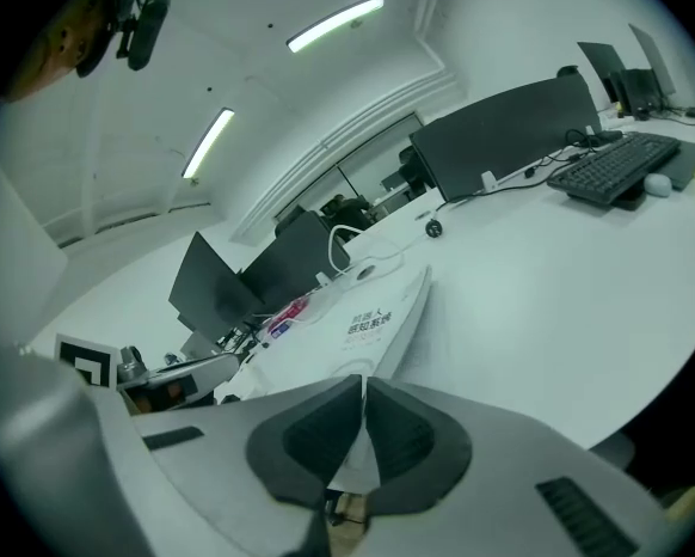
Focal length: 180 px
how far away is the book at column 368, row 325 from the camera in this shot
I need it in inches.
Its depth is about 11.4 in.
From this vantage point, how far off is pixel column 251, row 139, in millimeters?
Roughly 2839 mm from the viewpoint.
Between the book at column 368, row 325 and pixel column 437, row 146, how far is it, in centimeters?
Close to 51.5 cm.
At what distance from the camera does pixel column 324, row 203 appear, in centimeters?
The depth is 371.6 cm.
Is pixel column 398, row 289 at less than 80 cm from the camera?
yes
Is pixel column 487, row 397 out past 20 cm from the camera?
no
